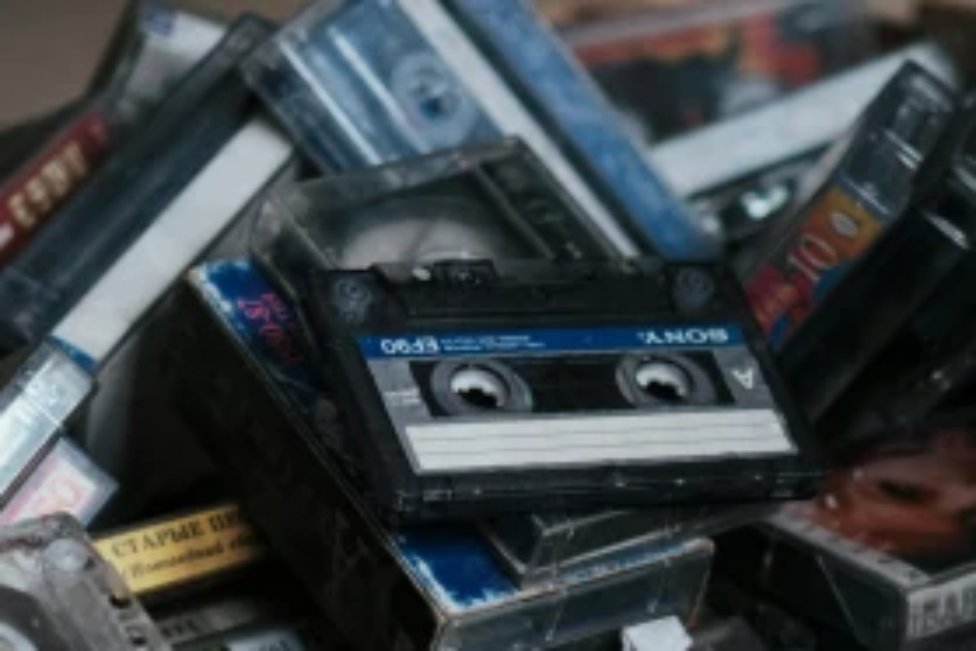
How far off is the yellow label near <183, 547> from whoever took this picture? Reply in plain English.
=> The distance from the camera to the yellow label near <183, 547> is 102.6 cm.
